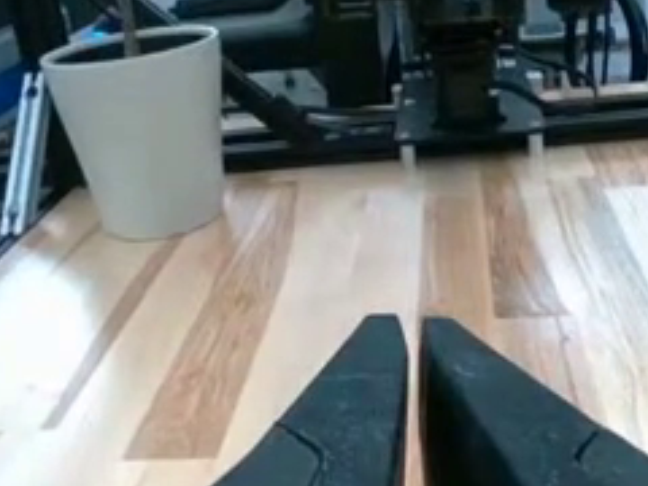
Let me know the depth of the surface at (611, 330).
It's 45.6 cm away.
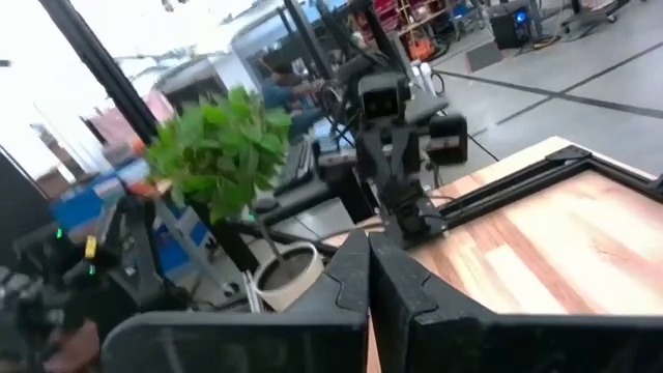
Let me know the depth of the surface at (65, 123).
It's 310.7 cm away.
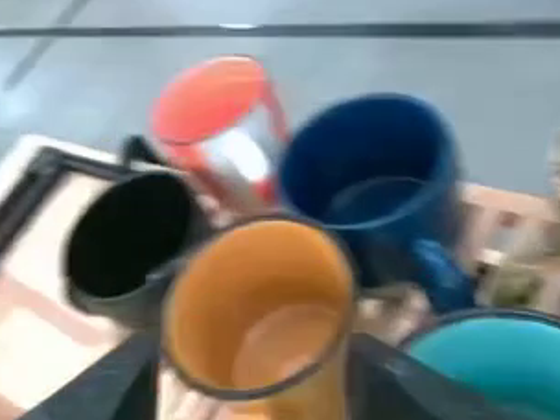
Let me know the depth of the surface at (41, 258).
It's 52.5 cm away.
